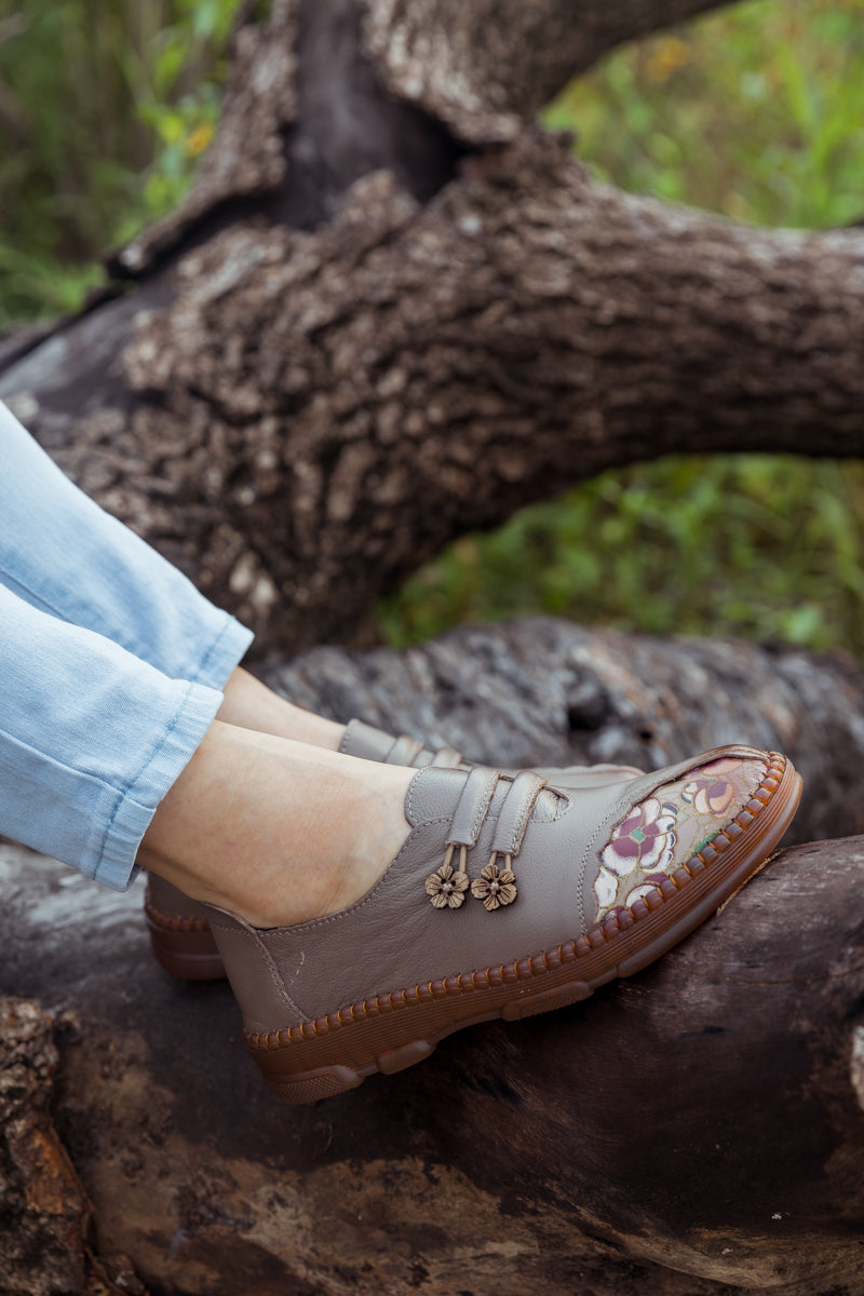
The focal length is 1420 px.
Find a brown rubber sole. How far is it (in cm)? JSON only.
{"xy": [535, 974], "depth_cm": 57.4}
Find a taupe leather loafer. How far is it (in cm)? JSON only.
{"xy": [500, 913], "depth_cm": 58.6}
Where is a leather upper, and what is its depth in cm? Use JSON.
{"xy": [441, 933], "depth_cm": 59.2}
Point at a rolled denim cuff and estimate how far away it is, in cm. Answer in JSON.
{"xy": [147, 791], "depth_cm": 58.5}
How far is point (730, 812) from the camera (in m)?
0.572
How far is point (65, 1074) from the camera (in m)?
0.690
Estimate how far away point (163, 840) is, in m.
0.601
